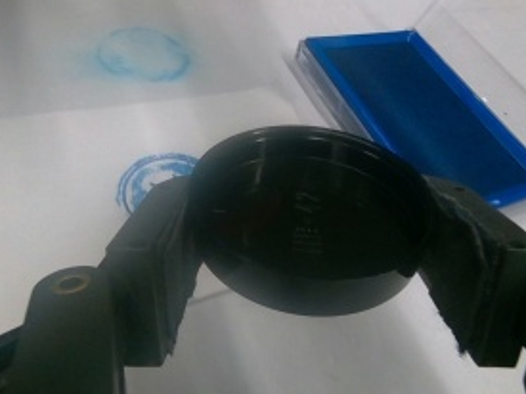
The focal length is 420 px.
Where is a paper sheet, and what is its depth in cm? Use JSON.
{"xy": [48, 161], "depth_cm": 17.4}
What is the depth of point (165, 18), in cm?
24.9
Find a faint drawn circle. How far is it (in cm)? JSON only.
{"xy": [140, 54], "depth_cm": 22.5}
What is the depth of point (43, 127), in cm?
18.4
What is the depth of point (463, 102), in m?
0.236
